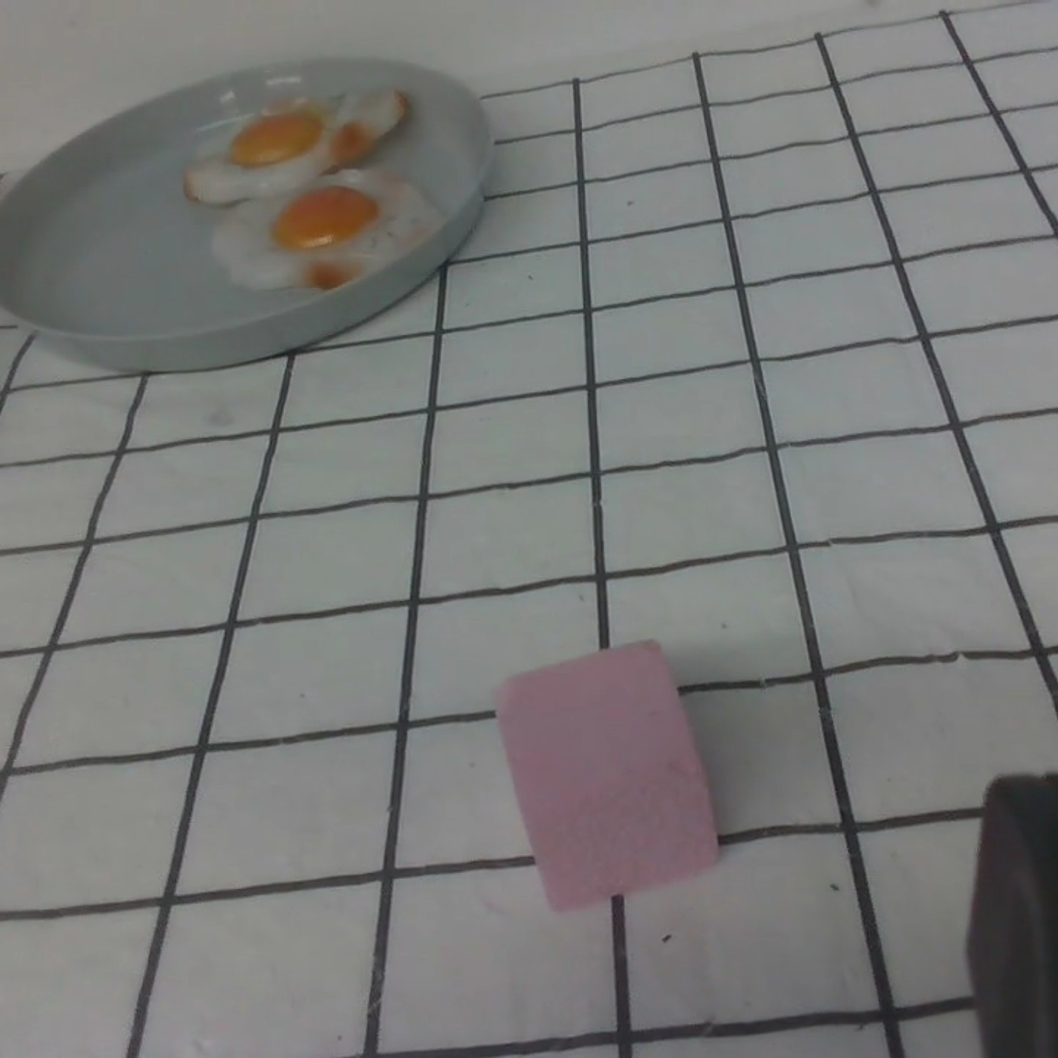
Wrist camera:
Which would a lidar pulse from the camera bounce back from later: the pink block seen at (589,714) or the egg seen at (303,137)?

the egg

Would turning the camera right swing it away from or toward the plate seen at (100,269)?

away from

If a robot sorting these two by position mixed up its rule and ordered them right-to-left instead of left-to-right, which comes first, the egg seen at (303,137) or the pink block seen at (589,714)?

the pink block

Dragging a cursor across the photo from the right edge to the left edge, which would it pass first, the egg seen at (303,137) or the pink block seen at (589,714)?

the pink block

